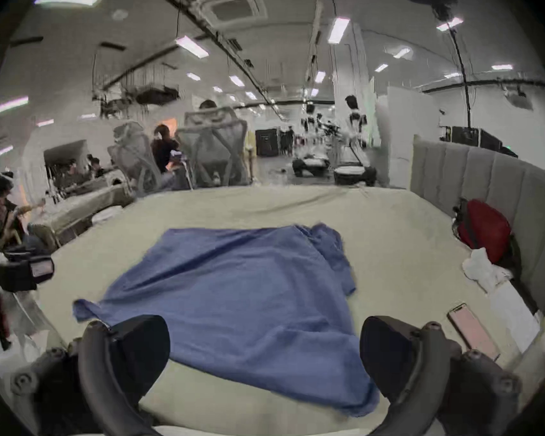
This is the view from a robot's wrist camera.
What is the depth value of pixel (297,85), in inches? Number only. 246.6
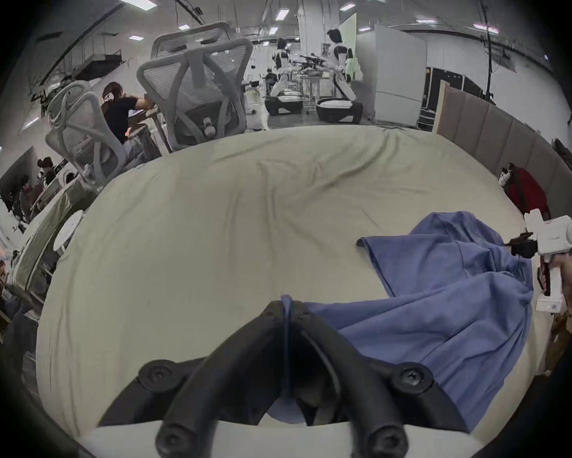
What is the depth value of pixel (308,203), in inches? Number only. 13.4
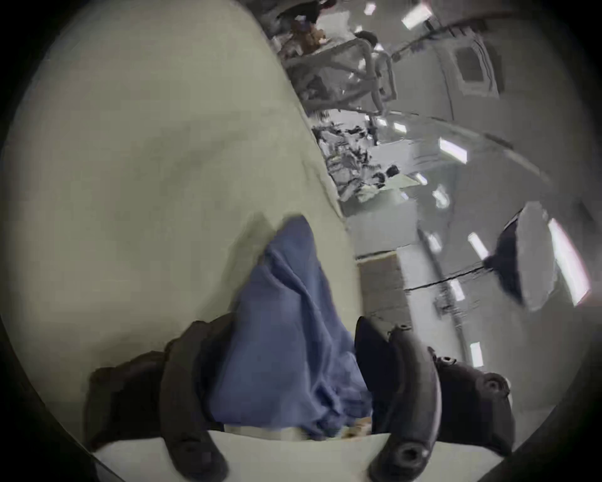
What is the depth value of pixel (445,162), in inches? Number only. 179.8
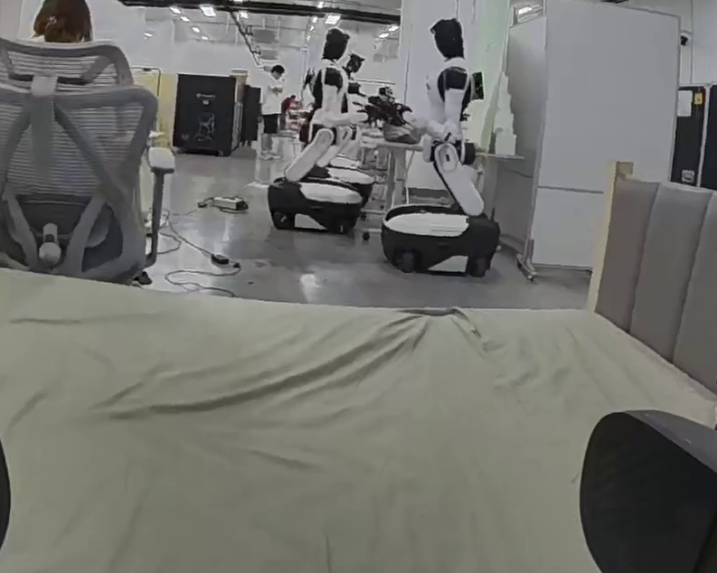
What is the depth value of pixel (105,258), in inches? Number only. 50.7
